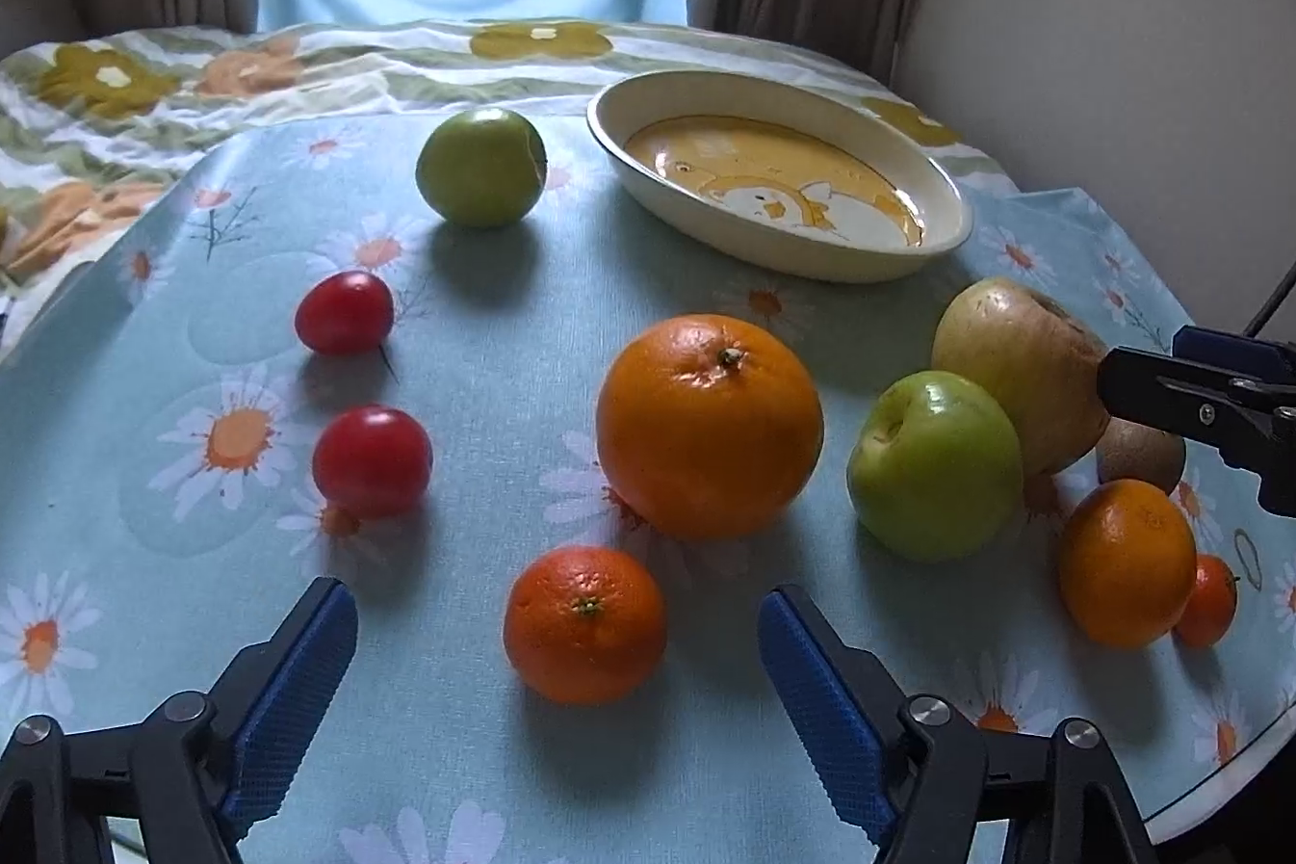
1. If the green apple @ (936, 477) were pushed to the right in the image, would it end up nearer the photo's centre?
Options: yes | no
no
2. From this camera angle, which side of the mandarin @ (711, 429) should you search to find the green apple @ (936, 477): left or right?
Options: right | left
right
